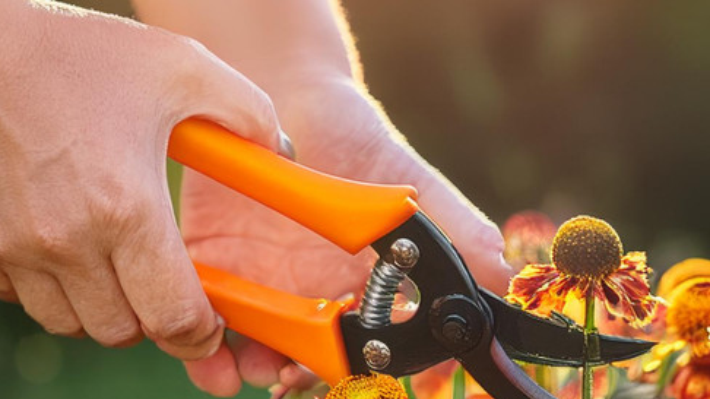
spatial distance the pruning shears @ (x=371, y=313) to the orange plastic grip @ (x=294, y=187):
2 inches.
the orange plastic grip @ (x=294, y=187) depth estimate:
28 inches.
the pruning shears distance to camera:
29 inches.
camera range to point (x=313, y=129):
34 inches.
measured depth of point (x=121, y=269):
29 inches.
camera range to point (x=88, y=91):
28 inches.
point (x=114, y=138) distance to camera:
28 inches.
